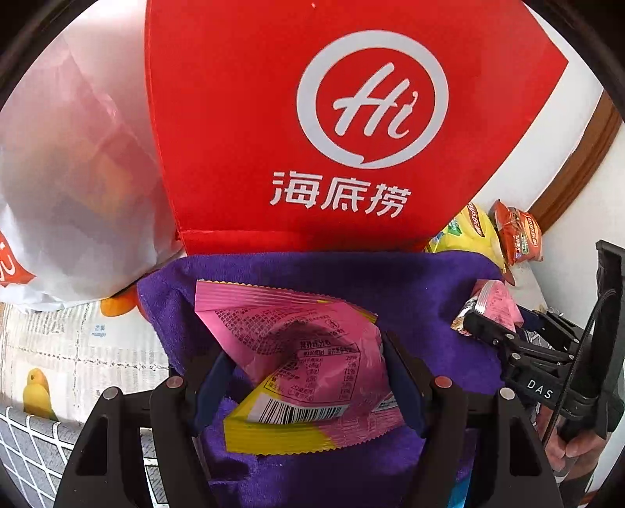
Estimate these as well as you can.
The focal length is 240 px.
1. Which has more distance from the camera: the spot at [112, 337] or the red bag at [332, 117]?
the spot at [112, 337]
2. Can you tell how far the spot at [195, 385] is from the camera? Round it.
7 centimeters
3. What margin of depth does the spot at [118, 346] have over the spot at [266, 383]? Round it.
6 centimeters
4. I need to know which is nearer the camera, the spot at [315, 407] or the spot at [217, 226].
the spot at [315, 407]
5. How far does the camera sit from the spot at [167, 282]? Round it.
14 centimeters
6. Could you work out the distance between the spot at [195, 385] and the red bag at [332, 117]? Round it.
13 centimeters
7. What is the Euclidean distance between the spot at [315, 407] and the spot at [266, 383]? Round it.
2 centimeters
